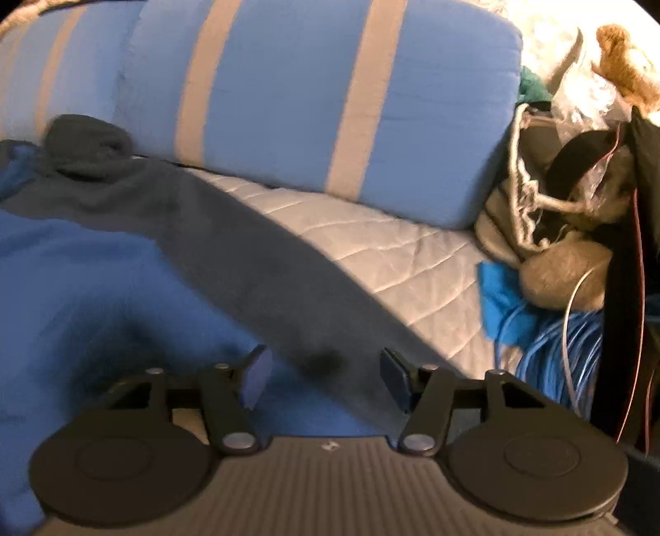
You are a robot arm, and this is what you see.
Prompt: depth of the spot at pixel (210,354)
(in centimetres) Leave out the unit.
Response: 19.8

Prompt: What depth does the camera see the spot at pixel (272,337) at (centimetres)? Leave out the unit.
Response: 21.9

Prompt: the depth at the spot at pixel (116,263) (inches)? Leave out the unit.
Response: 9.3

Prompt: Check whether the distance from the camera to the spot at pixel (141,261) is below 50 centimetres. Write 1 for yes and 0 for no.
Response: 1

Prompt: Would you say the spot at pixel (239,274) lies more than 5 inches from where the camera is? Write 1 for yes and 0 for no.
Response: 1

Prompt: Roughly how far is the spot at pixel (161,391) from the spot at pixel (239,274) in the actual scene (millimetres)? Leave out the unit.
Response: 183

